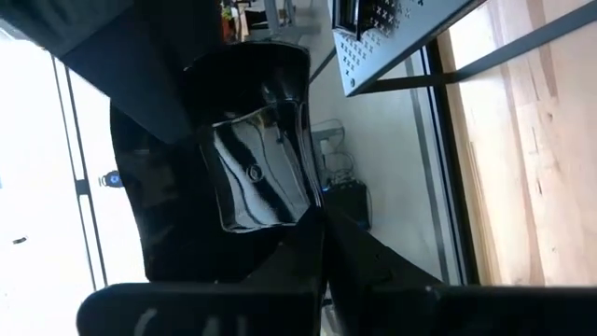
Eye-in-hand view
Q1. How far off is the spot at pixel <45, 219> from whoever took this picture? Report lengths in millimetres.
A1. 2513 millimetres

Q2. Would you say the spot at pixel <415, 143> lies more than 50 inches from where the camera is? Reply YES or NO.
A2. YES

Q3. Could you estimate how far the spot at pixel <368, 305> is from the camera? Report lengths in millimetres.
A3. 61 millimetres

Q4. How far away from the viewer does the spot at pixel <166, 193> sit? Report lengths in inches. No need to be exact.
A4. 5 inches

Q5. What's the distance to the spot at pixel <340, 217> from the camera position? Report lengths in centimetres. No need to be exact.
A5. 9 centimetres

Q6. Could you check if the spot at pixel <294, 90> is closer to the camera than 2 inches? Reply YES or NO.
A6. NO

